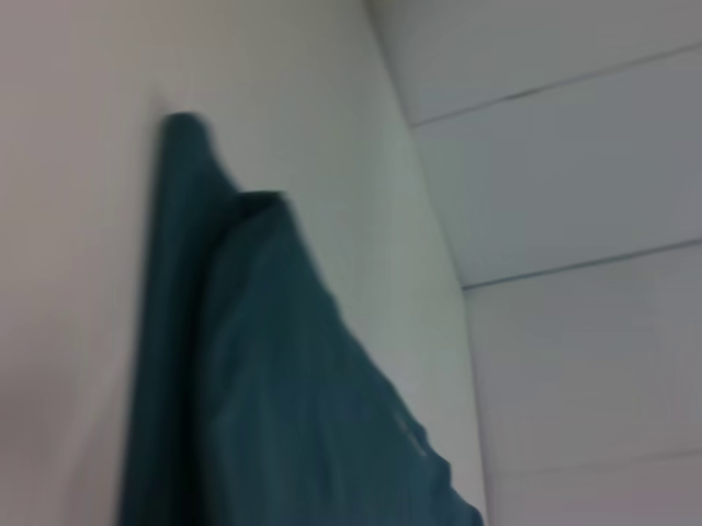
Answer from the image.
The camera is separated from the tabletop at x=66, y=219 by 0.208 meters.
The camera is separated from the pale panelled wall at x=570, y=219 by 1.123 meters.
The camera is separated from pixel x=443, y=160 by 1.051 meters.
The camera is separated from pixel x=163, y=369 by 0.235 meters.
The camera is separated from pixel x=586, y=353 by 1.083 meters.
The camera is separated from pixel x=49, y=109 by 0.214 meters.
